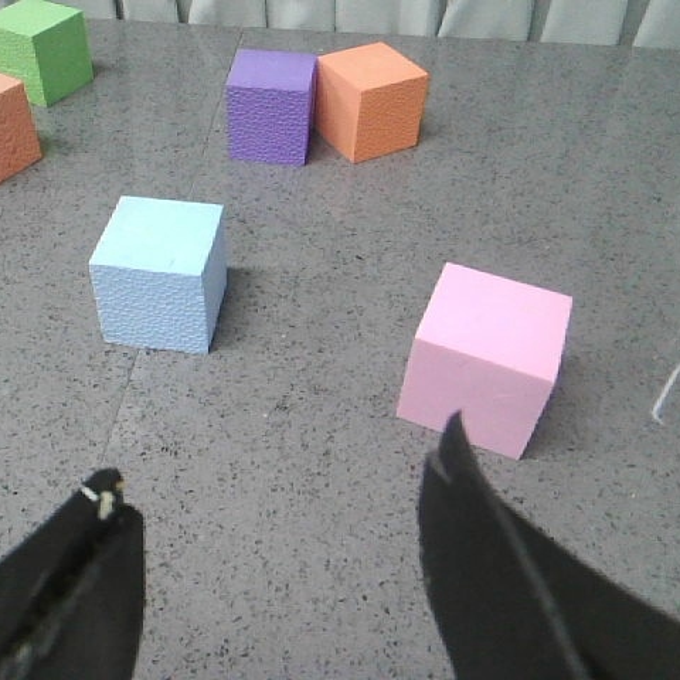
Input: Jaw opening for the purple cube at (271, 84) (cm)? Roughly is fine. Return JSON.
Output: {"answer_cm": 6}
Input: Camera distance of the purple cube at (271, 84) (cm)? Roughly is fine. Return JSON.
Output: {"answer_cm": 50}
